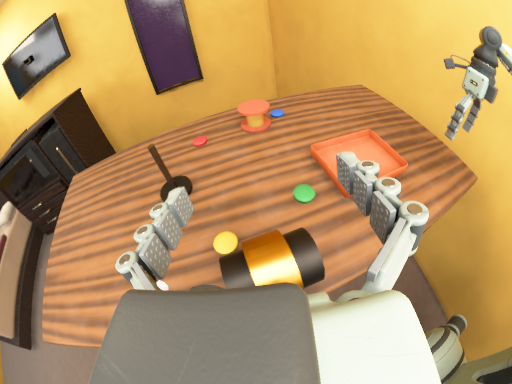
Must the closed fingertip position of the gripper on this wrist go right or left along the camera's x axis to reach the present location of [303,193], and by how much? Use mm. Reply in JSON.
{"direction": "right", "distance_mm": 99}

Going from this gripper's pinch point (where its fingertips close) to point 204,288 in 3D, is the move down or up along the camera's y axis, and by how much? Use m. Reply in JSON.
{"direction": "down", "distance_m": 0.022}

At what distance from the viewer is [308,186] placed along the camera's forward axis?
437 mm

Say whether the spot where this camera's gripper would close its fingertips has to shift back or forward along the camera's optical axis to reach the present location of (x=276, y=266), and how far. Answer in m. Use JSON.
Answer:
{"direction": "forward", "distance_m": 0.085}

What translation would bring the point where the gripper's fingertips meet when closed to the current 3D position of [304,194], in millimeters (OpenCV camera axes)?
(101, 12, 275)

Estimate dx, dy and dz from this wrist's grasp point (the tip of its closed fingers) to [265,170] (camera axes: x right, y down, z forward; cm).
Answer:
(2.0, -4.6, 35.1)

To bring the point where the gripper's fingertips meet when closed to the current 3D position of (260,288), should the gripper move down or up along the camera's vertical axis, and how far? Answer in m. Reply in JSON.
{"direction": "down", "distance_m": 0.020}

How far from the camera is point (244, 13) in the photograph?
1530 millimetres

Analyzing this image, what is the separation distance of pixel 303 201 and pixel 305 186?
3.9cm

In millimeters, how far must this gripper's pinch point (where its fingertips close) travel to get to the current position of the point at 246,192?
315

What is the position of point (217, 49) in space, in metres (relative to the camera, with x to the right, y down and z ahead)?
(-0.412, -1.523, 1.764)

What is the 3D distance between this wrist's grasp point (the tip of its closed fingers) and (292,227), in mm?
264

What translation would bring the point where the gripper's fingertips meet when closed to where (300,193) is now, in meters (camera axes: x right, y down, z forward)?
(0.092, 0.010, 0.278)

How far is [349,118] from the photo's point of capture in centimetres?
61.8

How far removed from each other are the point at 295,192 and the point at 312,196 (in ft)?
0.125

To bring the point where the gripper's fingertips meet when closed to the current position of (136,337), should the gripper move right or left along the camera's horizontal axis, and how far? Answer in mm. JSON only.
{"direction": "left", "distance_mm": 20}

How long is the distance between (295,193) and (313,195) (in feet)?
0.129

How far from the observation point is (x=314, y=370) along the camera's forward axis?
0.047 ft

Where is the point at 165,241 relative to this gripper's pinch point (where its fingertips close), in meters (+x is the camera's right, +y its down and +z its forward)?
(-0.061, 0.039, -0.032)

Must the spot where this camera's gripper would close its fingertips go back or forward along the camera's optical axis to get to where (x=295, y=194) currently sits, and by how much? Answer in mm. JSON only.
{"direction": "forward", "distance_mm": 280}
